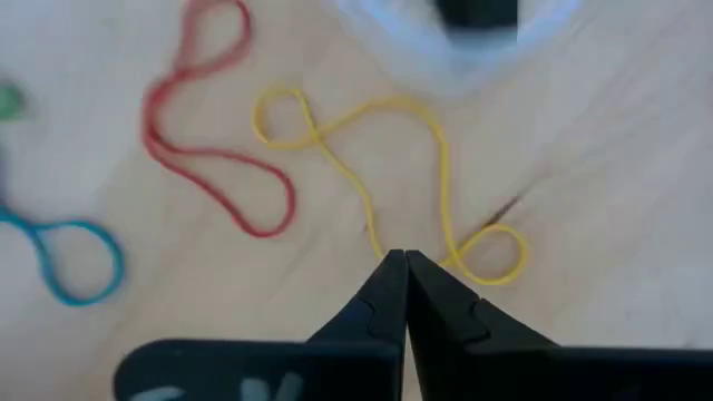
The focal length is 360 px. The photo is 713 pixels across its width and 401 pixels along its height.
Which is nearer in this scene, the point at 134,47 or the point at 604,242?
the point at 604,242

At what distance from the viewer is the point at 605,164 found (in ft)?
0.463

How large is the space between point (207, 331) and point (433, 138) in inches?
5.32

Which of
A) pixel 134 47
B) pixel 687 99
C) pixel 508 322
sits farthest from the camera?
pixel 134 47

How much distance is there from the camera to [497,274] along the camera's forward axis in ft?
0.488

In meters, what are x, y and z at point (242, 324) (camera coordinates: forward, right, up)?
(0.166, -0.054, -0.055)

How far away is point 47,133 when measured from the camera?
175 mm

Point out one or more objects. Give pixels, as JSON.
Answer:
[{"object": "yellow rubber band", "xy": [383, 167]}, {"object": "red rubber band", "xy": [210, 152]}, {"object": "blue band", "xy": [67, 251]}]

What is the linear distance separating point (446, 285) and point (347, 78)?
0.344 ft

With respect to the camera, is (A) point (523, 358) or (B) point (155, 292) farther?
(B) point (155, 292)

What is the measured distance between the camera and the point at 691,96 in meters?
0.136

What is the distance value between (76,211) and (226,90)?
97mm

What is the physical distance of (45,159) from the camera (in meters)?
0.176

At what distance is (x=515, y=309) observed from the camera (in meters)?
0.149

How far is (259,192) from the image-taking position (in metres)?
0.161

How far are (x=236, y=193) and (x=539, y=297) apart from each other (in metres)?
0.137

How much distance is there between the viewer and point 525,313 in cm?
14.8

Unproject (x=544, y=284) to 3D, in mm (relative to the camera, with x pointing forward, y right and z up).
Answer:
(146, 75, -33)
